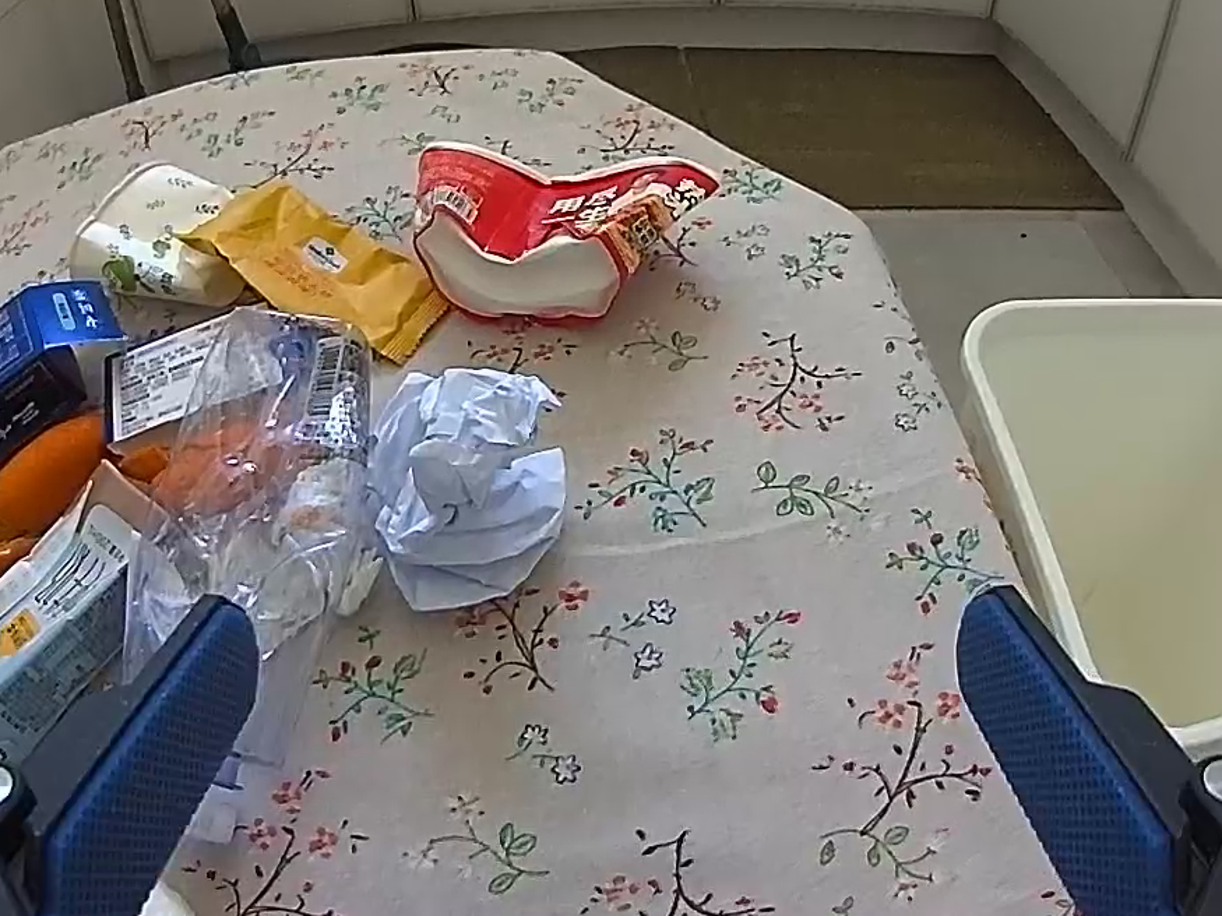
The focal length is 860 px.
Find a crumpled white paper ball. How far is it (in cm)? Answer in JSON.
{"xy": [465, 496], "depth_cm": 24.9}
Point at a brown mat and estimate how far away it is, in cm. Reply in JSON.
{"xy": [849, 126], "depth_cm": 101.2}
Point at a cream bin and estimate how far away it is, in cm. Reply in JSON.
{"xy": [1198, 517], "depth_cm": 43.8}
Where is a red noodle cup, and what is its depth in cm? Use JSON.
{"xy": [556, 245], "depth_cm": 34.2}
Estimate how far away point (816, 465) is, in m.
0.325
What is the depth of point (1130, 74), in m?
0.787
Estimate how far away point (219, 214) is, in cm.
38.9
